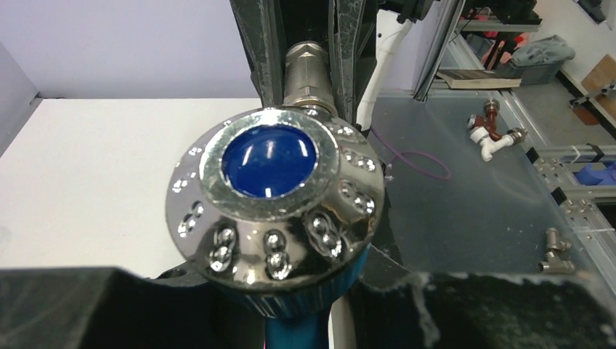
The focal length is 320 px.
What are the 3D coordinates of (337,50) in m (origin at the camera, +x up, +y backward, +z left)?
(0.056, -0.139, -0.011)

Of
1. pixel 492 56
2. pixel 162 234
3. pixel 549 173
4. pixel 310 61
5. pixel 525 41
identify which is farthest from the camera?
pixel 525 41

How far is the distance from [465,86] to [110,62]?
3.137 ft

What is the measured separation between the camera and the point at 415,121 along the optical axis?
31.93 inches

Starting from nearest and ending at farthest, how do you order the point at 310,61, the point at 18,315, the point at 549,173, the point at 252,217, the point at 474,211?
the point at 18,315, the point at 252,217, the point at 310,61, the point at 474,211, the point at 549,173

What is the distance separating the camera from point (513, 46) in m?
2.282

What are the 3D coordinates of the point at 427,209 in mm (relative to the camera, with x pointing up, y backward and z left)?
(-64, -646, -237)

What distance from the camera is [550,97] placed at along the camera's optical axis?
238.3 centimetres

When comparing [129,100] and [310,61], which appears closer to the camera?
[310,61]

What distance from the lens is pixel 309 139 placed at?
0.213 ft

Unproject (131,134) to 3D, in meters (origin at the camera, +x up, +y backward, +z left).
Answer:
(0.101, -0.732, 0.422)

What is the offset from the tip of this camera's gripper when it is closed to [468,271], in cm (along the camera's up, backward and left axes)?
(-15.3, -41.7, -28.8)

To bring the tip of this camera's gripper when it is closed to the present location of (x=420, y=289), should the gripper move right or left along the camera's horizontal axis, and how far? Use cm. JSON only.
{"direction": "right", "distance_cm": 1.6}

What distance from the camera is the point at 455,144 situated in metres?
0.769

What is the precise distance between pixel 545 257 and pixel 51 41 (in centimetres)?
116.4

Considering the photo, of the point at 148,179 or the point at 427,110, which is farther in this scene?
the point at 427,110

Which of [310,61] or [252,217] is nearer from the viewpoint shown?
[252,217]

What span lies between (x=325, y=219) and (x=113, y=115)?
34.69 inches

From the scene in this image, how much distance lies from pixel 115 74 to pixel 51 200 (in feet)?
1.196

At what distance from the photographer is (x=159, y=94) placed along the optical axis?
86.0cm

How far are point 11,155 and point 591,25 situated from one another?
322.3 centimetres

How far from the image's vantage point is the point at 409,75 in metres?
0.841

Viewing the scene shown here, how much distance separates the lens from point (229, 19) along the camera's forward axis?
0.718m

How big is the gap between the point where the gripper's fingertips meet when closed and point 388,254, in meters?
0.471

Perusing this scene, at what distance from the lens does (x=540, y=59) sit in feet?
7.572

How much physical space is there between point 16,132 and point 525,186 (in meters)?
1.175

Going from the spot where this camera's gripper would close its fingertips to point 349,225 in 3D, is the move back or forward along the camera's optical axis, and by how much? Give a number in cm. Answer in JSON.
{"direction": "back", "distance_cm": 9.2}
